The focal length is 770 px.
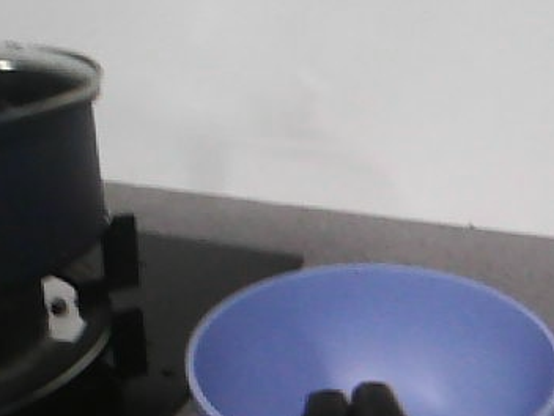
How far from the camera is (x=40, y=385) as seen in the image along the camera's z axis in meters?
0.397

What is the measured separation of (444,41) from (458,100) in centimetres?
4.3

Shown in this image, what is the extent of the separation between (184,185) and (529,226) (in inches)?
11.54

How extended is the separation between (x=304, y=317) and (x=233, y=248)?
0.191 meters

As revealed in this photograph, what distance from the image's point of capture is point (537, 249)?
54.7 centimetres

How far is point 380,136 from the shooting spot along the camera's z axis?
1.942 feet

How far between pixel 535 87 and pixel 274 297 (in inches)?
11.08

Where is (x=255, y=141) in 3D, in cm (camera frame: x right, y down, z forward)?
(-1.7, -5.5, 63.5)

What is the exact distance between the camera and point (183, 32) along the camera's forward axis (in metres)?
0.622

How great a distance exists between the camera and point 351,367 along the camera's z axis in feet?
1.248

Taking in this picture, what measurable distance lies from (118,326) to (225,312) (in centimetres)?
14.0

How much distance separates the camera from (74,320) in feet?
1.477

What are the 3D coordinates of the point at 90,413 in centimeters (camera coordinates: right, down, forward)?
(-9.0, 10.0, 38.5)

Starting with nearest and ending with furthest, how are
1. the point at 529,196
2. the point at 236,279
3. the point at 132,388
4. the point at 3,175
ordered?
the point at 3,175 < the point at 132,388 < the point at 236,279 < the point at 529,196

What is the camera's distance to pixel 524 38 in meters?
0.523

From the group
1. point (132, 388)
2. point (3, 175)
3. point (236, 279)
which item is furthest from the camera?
point (236, 279)

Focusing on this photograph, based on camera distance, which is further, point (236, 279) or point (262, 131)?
point (262, 131)

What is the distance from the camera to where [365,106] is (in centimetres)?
58.7

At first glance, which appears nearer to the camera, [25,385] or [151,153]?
[25,385]

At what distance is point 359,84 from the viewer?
582 millimetres

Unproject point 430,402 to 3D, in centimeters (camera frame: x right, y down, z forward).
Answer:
(7.4, 9.3, 36.2)

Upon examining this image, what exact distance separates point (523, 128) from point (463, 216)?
8.5 centimetres

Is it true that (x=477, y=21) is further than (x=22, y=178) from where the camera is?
Yes
